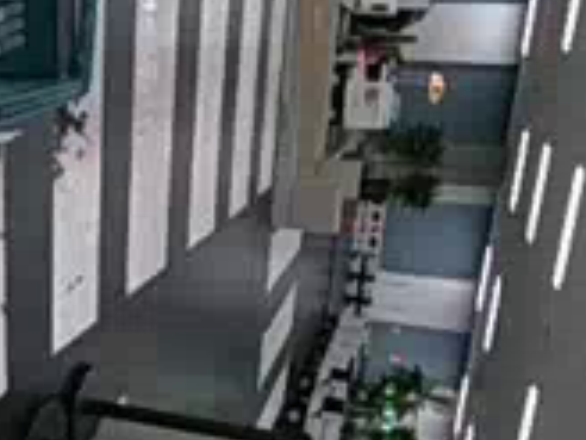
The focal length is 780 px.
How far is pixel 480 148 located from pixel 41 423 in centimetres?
1320.6

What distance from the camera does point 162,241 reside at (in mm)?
3747

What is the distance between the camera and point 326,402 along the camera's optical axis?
10.310m

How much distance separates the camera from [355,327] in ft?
46.588

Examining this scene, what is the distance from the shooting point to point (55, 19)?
1.460 ft

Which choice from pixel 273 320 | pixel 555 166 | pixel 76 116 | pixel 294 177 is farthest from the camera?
pixel 555 166

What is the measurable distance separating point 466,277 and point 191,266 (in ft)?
37.021

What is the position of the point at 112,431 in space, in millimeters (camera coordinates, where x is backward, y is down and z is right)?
(-3159, 894, -757)

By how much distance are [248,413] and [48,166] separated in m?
5.035

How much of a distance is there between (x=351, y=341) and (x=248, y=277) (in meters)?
7.493

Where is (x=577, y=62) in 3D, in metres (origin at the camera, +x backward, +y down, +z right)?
(-9.712, -1.701, 3.029)

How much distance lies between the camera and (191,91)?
13.009 feet

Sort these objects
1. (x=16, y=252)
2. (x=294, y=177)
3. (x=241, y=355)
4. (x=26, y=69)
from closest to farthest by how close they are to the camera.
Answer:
1. (x=26, y=69)
2. (x=16, y=252)
3. (x=241, y=355)
4. (x=294, y=177)

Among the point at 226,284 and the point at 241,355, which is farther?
the point at 241,355

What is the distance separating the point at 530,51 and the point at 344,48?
5421mm

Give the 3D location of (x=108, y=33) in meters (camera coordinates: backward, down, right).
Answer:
(-2.800, -0.673, -0.666)

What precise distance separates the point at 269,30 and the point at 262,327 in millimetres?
2702

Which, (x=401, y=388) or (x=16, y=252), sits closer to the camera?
(x=16, y=252)

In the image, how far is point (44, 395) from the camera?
100.76 inches

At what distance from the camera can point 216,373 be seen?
540.6 centimetres

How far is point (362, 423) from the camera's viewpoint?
10850 millimetres

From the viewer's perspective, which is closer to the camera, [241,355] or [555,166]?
[241,355]

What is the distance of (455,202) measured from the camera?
15020 millimetres
